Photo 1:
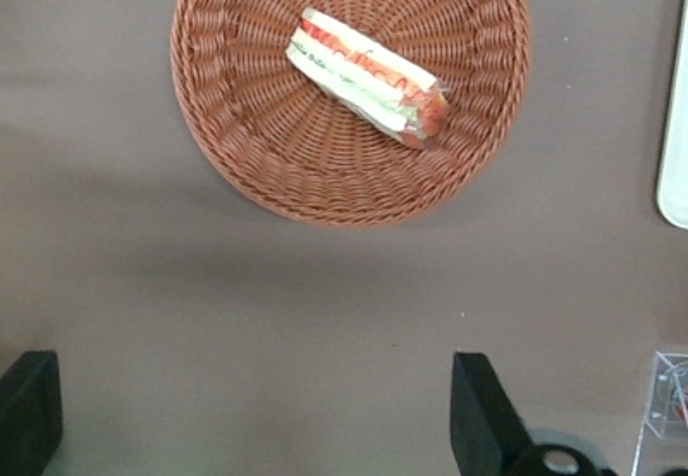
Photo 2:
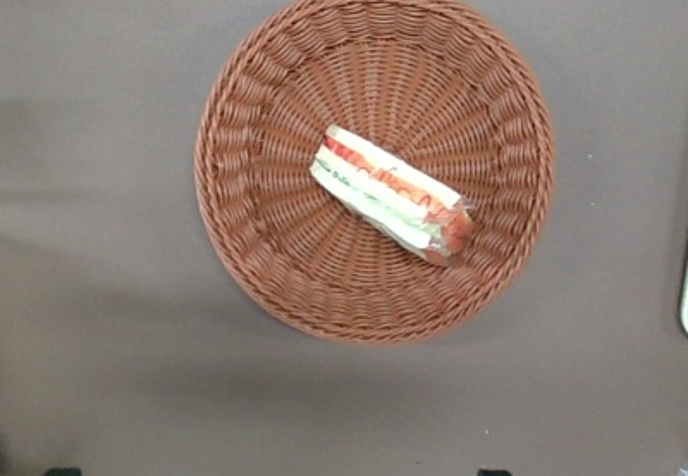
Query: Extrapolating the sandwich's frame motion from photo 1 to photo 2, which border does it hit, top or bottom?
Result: bottom
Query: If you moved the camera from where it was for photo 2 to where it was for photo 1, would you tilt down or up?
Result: down
